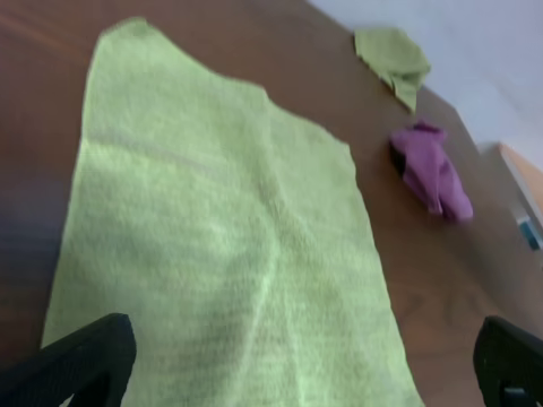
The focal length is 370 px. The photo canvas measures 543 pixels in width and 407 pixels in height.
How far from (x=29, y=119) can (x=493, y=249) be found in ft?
2.298

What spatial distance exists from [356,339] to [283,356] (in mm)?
84

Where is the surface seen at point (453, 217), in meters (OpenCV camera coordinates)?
(0.289, 0.023, 0.562)

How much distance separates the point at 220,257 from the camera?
261mm

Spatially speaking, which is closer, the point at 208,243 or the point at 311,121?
the point at 208,243

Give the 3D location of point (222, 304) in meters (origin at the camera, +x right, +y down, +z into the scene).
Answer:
(-0.032, 0.067, 0.245)

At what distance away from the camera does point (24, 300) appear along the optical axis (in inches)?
7.14

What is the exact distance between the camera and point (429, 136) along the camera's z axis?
544 mm

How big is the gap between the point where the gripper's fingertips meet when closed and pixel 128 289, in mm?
147

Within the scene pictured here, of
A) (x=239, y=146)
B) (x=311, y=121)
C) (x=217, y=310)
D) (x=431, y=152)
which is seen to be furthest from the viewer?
(x=431, y=152)

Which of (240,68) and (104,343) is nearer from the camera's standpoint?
(104,343)

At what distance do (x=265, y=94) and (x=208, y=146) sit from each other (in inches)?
4.92

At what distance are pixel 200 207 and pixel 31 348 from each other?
130 mm

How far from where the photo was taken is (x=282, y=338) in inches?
10.26

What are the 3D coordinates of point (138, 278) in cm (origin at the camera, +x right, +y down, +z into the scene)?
(-7.6, 4.4, 21.9)

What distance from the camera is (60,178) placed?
0.221m

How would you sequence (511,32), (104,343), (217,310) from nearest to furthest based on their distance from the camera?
(104,343) → (217,310) → (511,32)

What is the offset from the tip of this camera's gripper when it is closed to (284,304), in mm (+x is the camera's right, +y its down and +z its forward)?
(3, 42, 181)

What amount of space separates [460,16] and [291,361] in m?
0.797

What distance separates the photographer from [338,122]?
48.3cm

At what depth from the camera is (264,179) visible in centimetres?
33.3

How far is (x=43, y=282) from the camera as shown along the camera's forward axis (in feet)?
0.623

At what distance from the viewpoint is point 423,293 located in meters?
0.410

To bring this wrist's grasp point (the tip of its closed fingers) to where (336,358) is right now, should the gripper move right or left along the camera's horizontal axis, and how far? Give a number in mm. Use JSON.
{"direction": "right", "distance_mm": 44}

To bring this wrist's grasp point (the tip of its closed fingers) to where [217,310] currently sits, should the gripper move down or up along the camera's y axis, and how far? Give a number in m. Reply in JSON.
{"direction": "down", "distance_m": 0.035}

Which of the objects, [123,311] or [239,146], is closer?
[123,311]

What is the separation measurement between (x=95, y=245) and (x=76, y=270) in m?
0.018
